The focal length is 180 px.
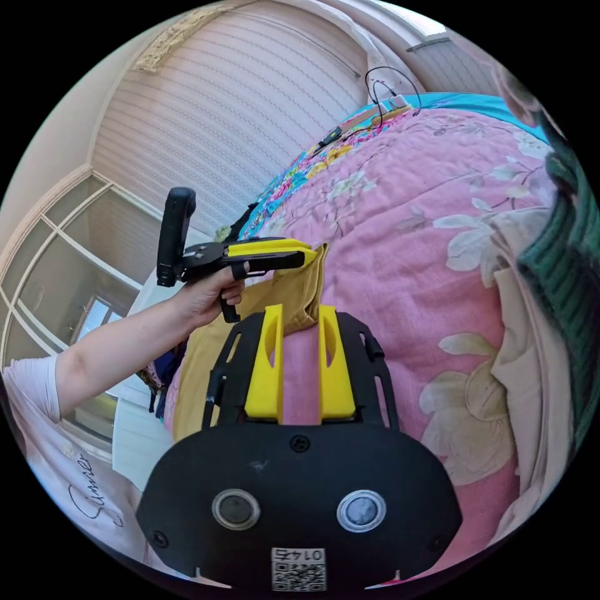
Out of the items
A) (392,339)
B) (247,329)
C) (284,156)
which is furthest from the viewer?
(284,156)

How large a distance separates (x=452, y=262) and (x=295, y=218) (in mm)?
357

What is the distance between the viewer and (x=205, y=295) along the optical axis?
0.20 m

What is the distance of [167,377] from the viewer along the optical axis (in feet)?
2.25

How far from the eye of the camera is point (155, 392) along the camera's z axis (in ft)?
2.32

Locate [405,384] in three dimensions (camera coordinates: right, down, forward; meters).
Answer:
(0.072, 0.053, 0.103)

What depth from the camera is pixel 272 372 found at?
0.241ft

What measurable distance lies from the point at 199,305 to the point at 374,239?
23.3 cm

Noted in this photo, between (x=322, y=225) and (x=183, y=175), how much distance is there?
6.394 ft

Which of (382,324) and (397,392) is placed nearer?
(397,392)

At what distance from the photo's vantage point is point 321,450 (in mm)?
42

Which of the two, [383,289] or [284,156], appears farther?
[284,156]

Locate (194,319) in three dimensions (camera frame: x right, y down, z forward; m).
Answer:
(-0.152, 0.017, 0.222)

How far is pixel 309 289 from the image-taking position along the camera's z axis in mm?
213

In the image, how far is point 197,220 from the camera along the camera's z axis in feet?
5.56

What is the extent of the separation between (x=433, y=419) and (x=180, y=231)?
0.28 meters

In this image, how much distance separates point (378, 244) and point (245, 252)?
155mm

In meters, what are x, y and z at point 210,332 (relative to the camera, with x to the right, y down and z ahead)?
(-0.289, 0.078, 0.507)

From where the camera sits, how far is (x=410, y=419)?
0.288 feet

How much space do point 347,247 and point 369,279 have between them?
6.8cm

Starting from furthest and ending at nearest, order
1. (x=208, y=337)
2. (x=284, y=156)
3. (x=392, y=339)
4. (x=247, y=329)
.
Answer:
(x=284, y=156), (x=208, y=337), (x=392, y=339), (x=247, y=329)

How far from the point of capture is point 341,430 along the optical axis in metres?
0.05
